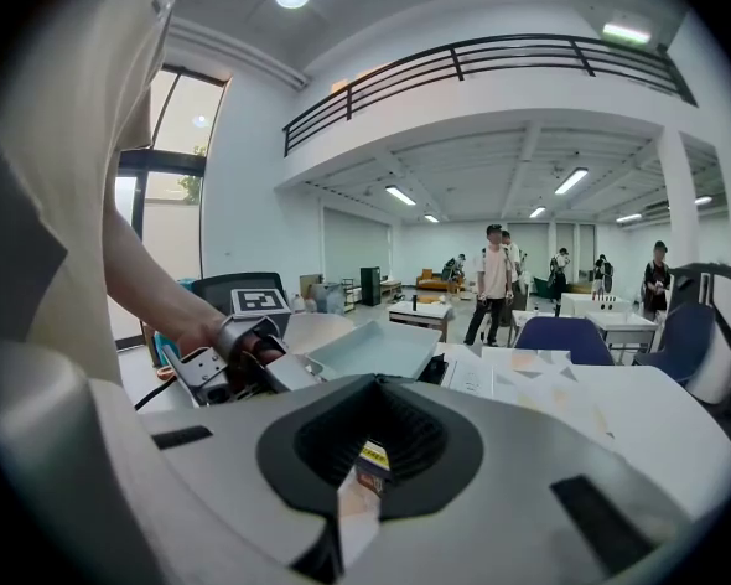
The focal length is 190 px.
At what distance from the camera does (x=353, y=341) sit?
0.375 m

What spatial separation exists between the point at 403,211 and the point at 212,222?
16.080 feet

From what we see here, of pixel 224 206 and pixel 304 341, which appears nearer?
pixel 304 341

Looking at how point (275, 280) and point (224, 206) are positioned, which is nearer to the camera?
point (275, 280)

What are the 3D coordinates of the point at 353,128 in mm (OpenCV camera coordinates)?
(-168, -2028, 1844)

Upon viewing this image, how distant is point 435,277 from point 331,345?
6.094m

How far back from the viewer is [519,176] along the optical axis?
7.246 feet

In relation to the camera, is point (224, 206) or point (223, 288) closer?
point (223, 288)

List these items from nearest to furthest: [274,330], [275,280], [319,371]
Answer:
[274,330], [319,371], [275,280]

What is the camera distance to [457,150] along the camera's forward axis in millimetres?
2155

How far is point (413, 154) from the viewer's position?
239.7 cm

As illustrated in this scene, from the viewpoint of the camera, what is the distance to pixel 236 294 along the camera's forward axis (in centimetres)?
20.9

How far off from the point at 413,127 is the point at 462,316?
3.745 metres

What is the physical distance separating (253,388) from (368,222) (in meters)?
5.597

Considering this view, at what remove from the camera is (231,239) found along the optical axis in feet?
8.548

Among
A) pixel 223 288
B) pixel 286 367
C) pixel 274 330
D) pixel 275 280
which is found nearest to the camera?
pixel 286 367

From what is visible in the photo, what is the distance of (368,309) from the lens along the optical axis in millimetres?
4549

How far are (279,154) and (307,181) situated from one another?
2.557 feet

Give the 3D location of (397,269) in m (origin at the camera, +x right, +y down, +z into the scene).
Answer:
(1.089, -0.790, 6.341)

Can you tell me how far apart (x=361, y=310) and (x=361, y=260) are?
1.564m

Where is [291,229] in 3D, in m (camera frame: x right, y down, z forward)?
(-1.459, -1.218, 3.441)

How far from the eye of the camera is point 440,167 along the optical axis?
8.981 feet

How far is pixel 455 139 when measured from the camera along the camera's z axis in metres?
1.886
